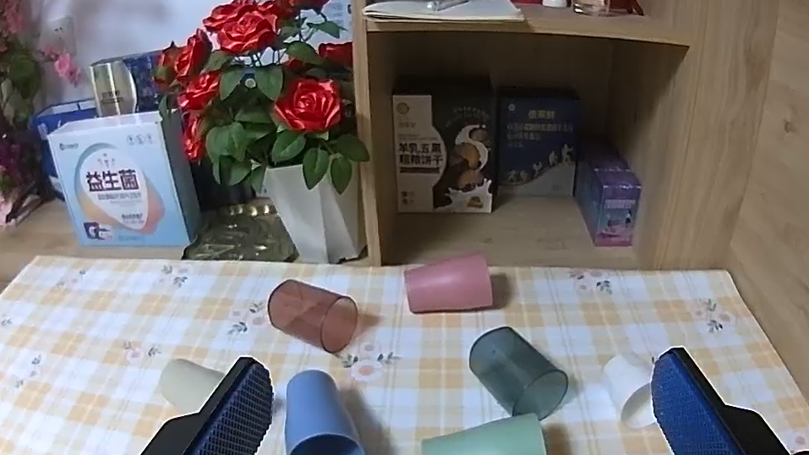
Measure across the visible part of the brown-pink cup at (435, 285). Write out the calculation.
Real size ≈ 10.5 cm
Opposite edges: (406, 288), (490, 280)
Size in pixels = √((490 - 406)² + (288 - 280)²) = 84 px
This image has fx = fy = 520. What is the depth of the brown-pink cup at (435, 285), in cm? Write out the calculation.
Distance from the camera = focal length · real size / size in pixels = 520 · 10.5 / 84 = 65.0 cm
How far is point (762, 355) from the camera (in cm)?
58.4
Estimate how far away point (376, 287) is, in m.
0.72
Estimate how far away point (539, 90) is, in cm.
95.6
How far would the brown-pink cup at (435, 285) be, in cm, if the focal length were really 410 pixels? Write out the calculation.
Distance from the camera = focal length · real size / size in pixels = 410 · 10.5 / 84 = 51.2 cm
